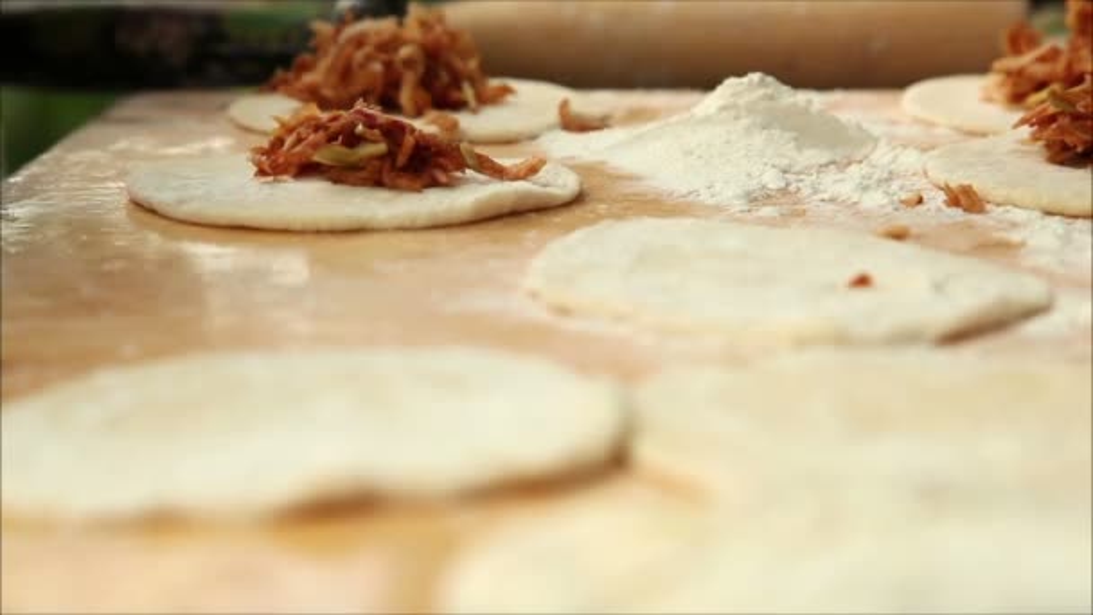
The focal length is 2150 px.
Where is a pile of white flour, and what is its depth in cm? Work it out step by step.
Location: (754, 150)
Endpoints: (542, 139), (919, 160)
Apparent size = sqrt((919 - 542)^2 + (160 - 139)^2) = 378 px
Physical size: about 11.3 cm
Depth = focal length * physical size / apparent size = 2150 * 11.3 / 378 = 64.3 cm
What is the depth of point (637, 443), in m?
0.421
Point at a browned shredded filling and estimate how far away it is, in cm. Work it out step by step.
Location: (373, 153)
Endpoints: (254, 150), (542, 168)
Apparent size = sqrt((542 - 254)^2 + (168 - 150)^2) = 289 px
Physical size: about 7.9 cm
Depth = focal length * physical size / apparent size = 2150 * 7.9 / 289 = 58.8 cm
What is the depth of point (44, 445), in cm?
42.0
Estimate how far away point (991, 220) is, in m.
0.572
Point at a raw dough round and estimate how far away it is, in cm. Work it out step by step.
Location: (777, 283)
Endpoints: (529, 268), (1050, 301)
Apparent size = sqrt((1050 - 529)^2 + (301 - 268)^2) = 522 px
Physical size: about 12.1 cm
Depth = focal length * physical size / apparent size = 2150 * 12.1 / 522 = 49.8 cm
